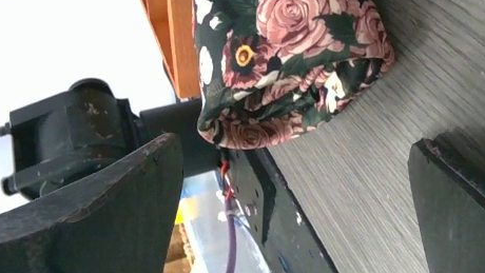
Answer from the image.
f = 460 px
Measured only along the gripper's pointing direction, how far away from the fingertips is the fabric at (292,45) (inches)?

0.3 inches

